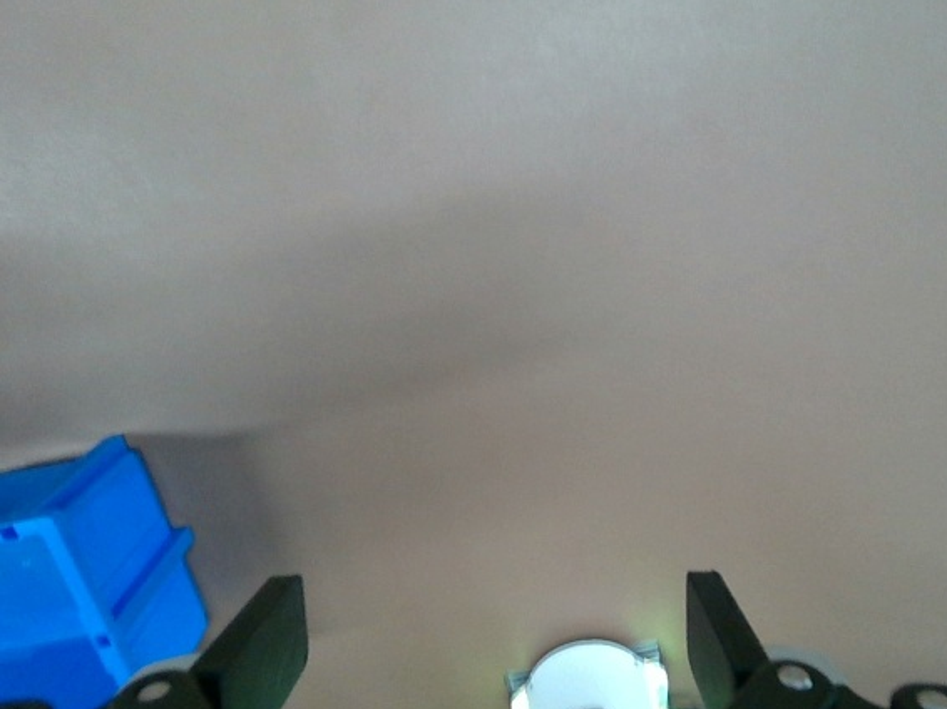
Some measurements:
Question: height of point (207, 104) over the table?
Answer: 0.0 inches.

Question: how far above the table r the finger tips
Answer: 18.0 inches.

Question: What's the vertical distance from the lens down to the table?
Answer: 23.3 inches.

